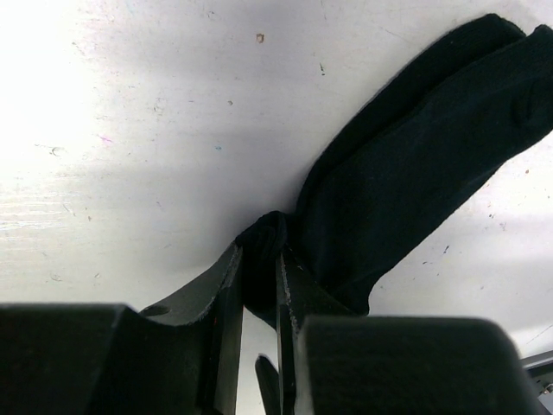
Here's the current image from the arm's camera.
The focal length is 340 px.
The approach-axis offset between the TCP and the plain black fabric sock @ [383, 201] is 25 mm.
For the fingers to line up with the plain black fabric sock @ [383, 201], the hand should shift 57 mm to the right.
